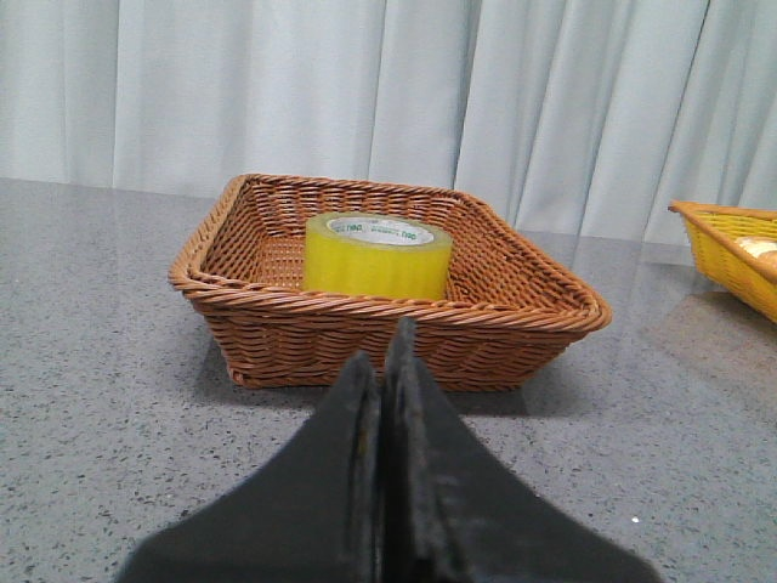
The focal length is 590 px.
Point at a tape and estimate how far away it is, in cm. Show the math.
Pixel: (359, 254)
Edge pixels: (305, 249), (448, 261)
Size in pixels = sqrt((448 - 305)**2 + (261 - 249)**2) = 144 px
Physical size ~ 10.3 cm
Distance = focal length * physical size / size in pixels = 590 * 10.3 / 144 = 42.2 cm
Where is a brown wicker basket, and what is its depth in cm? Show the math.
Pixel: (514, 309)
Edge pixels: (170, 279), (589, 287)
Size in pixels = sqrt((589 - 170)**2 + (287 - 279)**2) = 419 px
Physical size ~ 24.1 cm
Distance = focal length * physical size / size in pixels = 590 * 24.1 / 419 = 33.9 cm
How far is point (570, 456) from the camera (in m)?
0.307
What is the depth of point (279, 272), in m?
0.499
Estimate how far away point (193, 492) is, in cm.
24.9
